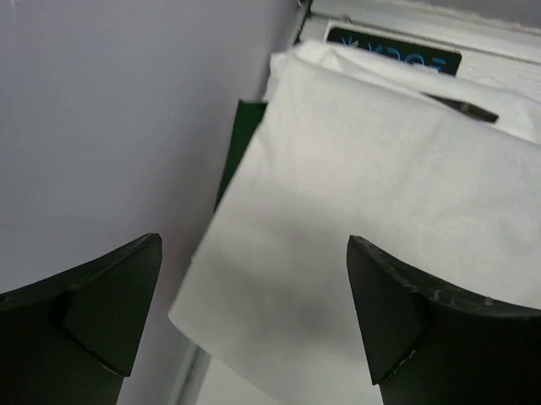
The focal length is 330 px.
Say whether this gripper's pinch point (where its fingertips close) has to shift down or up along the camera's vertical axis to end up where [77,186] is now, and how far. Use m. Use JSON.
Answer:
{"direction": "up", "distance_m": 0.026}

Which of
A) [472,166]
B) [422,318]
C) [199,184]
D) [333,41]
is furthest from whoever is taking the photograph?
[333,41]

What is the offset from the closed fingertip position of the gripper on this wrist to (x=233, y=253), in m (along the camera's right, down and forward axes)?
(-0.016, 0.018, 0.089)

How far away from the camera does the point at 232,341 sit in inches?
9.53

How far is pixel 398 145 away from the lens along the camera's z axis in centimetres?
22.6

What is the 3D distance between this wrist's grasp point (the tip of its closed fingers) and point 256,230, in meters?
0.087

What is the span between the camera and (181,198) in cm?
25.5

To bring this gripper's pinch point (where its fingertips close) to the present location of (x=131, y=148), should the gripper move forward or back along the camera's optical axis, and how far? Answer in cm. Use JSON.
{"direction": "forward", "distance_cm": 3.2}

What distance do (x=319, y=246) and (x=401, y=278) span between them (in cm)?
13.7

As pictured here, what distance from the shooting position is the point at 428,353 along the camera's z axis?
74mm

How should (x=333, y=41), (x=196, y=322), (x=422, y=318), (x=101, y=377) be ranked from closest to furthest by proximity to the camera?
(x=422, y=318) → (x=101, y=377) → (x=196, y=322) → (x=333, y=41)

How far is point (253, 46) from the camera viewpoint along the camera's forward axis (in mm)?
276

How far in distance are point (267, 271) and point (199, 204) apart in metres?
0.092

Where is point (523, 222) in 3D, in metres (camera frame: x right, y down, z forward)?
(0.162, 0.010, 0.204)

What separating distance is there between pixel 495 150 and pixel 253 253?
17.6 cm

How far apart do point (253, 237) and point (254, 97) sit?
0.479 feet

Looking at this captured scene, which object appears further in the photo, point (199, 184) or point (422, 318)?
point (199, 184)

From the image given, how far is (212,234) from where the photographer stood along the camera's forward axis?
244 millimetres

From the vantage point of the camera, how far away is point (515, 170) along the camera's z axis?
21.1 cm

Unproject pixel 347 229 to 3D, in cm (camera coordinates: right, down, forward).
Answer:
(5.7, 1.7, 22.7)

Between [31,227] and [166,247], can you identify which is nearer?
[31,227]

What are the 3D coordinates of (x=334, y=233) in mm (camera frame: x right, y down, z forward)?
(48, 19, 229)

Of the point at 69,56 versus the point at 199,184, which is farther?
the point at 199,184

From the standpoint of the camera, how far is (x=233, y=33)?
0.786 ft

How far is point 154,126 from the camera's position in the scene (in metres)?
0.193

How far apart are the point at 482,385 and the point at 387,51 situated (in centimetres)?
27.8

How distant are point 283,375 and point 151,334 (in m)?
0.121
